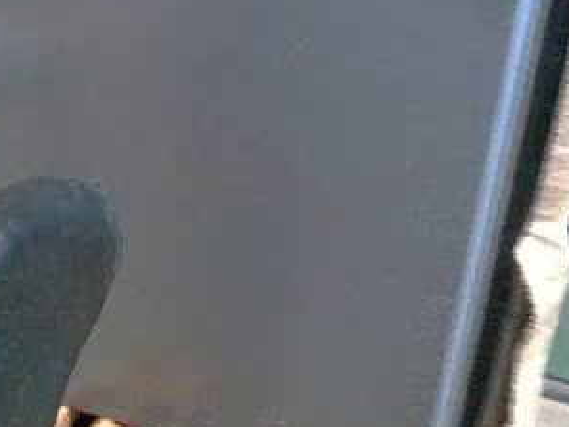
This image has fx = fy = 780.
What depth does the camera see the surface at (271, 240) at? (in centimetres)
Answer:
Approximately 35.4 centimetres.
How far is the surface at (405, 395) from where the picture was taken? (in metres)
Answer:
Roughly 0.365 metres from the viewpoint.
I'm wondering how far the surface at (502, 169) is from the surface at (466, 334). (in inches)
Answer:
My estimate is 3.0 inches.
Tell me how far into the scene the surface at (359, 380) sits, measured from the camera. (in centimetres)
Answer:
Maybe 36.9 centimetres.
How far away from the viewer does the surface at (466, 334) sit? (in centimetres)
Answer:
I'd estimate 34.4 centimetres.
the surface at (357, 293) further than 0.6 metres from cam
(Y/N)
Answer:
N.
